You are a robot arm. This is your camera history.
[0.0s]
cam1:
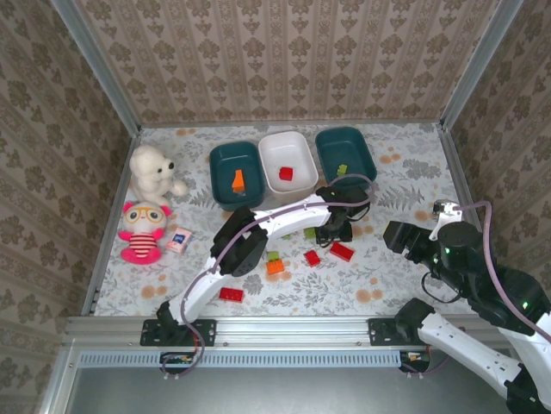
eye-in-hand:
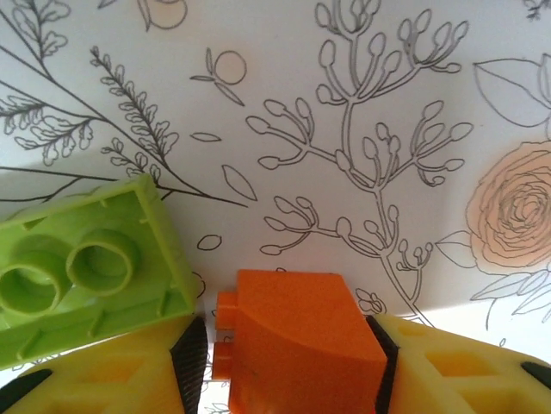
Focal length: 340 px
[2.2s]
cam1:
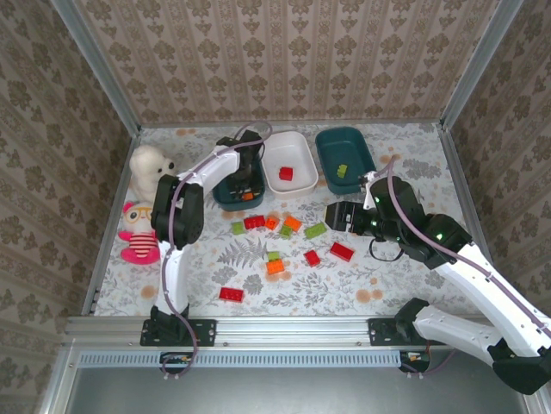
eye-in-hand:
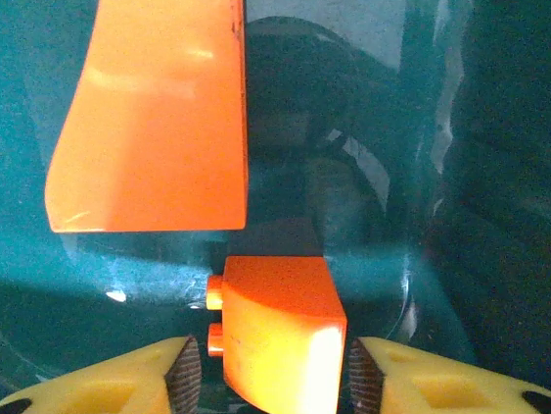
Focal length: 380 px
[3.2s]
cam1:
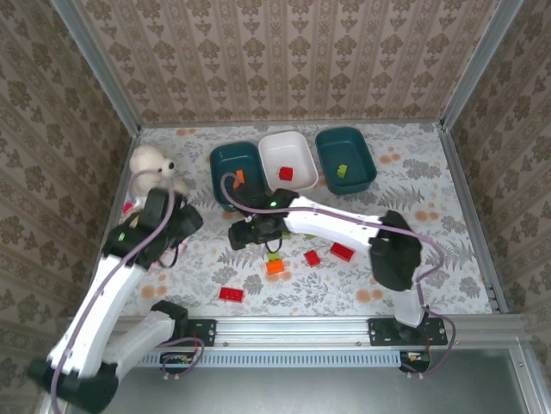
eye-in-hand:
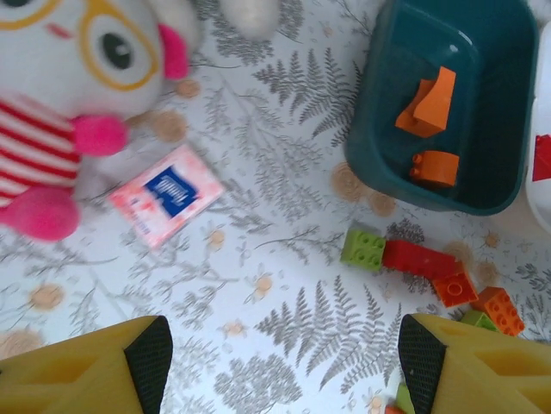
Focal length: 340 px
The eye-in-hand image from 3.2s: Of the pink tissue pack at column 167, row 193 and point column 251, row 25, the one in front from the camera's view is the pink tissue pack at column 167, row 193.
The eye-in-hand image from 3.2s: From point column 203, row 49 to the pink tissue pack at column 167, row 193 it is 5.7 inches.
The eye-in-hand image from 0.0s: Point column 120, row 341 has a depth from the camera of 2.9 inches.
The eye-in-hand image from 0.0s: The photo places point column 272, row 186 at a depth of 3.2 inches.
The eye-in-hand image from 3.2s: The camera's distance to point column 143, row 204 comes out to 9.9 inches.
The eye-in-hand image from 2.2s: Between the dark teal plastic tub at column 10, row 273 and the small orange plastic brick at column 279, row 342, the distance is 3.2 inches.
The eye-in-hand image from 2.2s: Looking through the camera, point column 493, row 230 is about 3.4 inches away.
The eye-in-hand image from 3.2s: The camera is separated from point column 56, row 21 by 7.7 inches.
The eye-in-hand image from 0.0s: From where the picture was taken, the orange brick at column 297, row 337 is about 2.6 inches away.
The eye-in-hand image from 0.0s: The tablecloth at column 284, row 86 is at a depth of 2.9 inches.
